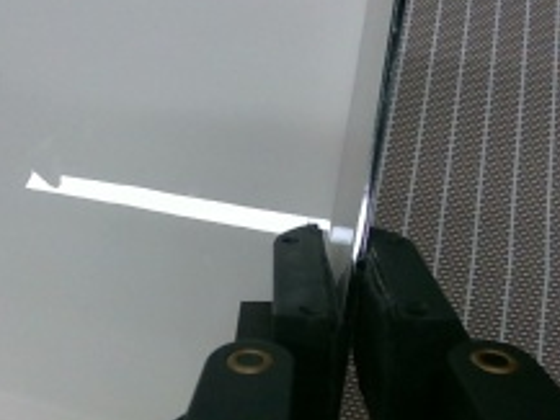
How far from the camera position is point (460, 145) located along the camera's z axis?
9.15 inches

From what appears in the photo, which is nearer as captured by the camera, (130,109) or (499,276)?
(130,109)

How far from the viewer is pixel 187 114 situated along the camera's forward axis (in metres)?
0.119

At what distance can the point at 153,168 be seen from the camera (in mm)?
117

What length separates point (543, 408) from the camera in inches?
2.33

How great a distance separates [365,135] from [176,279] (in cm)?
4.6

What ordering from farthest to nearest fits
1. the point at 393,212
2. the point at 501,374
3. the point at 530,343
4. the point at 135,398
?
the point at 393,212 > the point at 530,343 > the point at 135,398 > the point at 501,374

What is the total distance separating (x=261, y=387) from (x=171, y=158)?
0.214 feet

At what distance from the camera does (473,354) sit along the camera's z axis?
2.75 inches

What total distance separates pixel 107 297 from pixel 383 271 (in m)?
0.059

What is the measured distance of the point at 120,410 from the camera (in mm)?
108

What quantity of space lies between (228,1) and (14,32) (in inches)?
2.04

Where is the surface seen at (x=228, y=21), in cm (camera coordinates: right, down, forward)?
(-1.1, -4.1, 12.3)

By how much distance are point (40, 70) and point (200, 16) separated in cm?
3.9

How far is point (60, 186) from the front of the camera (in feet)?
0.395

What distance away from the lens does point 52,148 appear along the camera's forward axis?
12.3 centimetres

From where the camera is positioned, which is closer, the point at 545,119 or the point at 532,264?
the point at 532,264

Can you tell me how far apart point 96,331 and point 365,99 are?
0.070 m

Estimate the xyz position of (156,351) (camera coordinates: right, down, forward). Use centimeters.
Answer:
(-2.4, 2.8, 10.9)

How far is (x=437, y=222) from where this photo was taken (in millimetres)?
217

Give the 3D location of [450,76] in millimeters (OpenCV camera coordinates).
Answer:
(75, -59, 248)

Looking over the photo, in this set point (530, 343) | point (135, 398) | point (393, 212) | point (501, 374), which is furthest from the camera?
point (393, 212)

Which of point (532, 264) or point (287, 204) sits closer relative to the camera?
point (287, 204)
